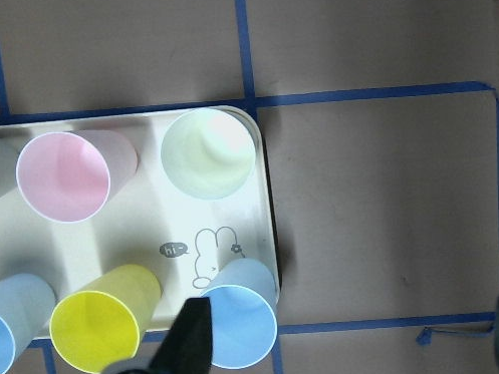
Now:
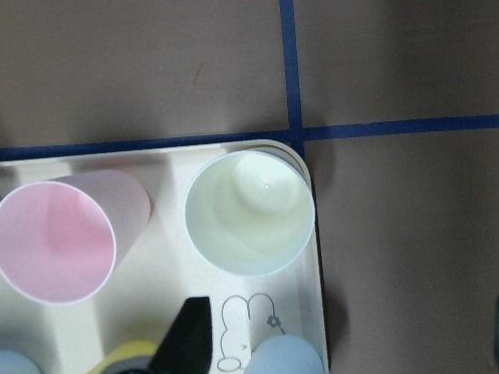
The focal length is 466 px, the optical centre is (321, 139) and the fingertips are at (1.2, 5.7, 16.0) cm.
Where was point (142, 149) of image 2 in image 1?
[129, 114]
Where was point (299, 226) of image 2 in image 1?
[253, 172]
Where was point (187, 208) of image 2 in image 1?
[162, 152]
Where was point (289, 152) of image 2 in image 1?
[245, 116]
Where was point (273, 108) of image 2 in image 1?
[232, 82]
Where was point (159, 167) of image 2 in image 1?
[143, 129]
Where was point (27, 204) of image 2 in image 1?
[44, 150]
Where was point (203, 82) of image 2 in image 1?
[176, 62]
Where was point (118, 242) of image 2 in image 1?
[112, 183]
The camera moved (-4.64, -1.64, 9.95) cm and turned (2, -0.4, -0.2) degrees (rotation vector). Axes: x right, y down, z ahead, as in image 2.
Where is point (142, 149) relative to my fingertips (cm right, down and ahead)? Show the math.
Match in image 1: (129, 114)
Lens distortion: small
Corrected for the turn = (129, 114) rotated by (-2, 0.4, 0.2) degrees = (133, 130)
Parallax in y = 130 − 149 = -19 px
Pixels from centre = 130 − 139 = -9 px
Depth = (focal length × move down − pixels from centre × move ahead) ÷ parallax = (466 × (-1.64) − (-9) × 9.95) ÷ (-19) = (-764.24 − (-89.55)) ÷ (-19) = -674.69 ÷ (-19) = 35.5 cm
Right of the camera = (x − centre x) × depth ÷ focal length = (142 − 321) × 35.5 ÷ 466 = -13.6 cm
Down from the camera = (y − centre y) × depth ÷ focal length = (149 − 139) × 35.5 ÷ 466 = 0.8 cm
Offset = (right, down, depth) − fingertips = (-13.6, 0.8, 35.5) − (1.2, 5.7, 16.0) = (-14.8, -4.9, 19.5) cm
Between the fingers? no
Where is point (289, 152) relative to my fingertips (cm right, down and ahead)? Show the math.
Match in image 1: (245, 116)
Lens distortion: small
Corrected for the turn = (245, 116) rotated by (-2, 0.4, 0.2) degrees = (248, 132)
Parallax in x = 248 − 289 = -41 px
Pixels from centre = 248 − 321 = -73 px
Depth = (focal length × move right − pixels from centre × move ahead) ÷ parallax = (466 × (-4.64) − (-73) × 9.95) ÷ (-41) = (-2162.24 − (-726.35)) ÷ (-41) = -1435.89 ÷ (-41) = 35.0 cm
Right of the camera = (x − centre x) × depth ÷ focal length = (289 − 321) × 35.0 ÷ 466 = -2.4 cm
Down from the camera = (y − centre y) × depth ÷ focal length = (152 − 139) × 35.0 ÷ 466 = 1.0 cm
Offset = (right, down, depth) − fingertips = (-2.4, 1.0, 35.0) − (1.2, 5.7, 16.0) = (-3.6, -4.7, 19.0) cm
Between the fingers? no
